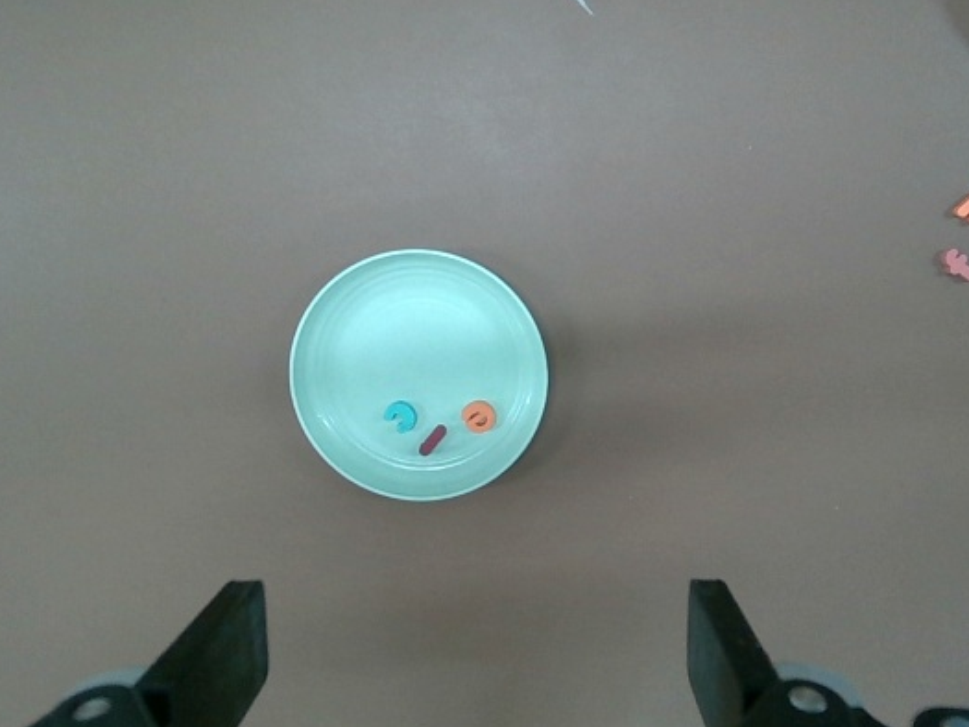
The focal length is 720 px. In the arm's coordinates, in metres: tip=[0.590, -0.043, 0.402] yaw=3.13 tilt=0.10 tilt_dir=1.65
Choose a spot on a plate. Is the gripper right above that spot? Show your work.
Plate: at (414, 336)
Going straight down, the gripper lands at: (506, 310)
Gap right in the image ≈ -0.073 m
Gap up in the image ≈ -0.021 m
Image right, in the arm's axes = (cos(yaw), sin(yaw)) = (cos(3.13), sin(3.13)) = (-1.000, 0.012)
Image up, in the arm's axes = (-sin(yaw), cos(yaw)) = (-0.012, -1.000)
Move = gap right × image right + gap up × image up = -0.073 × (-1.000, 0.012) + (-0.021) × (-0.012, -1.000) = (0.073, 0.020) m
Target = tip + move = (0.590, -0.043) + (0.073, 0.020) = (0.663, -0.023) m
Length of the move = √(0.073² + 0.020²) = 0.076 m
Lined up (within 0.02 m)? 0.076 ≥ 0.02, so no
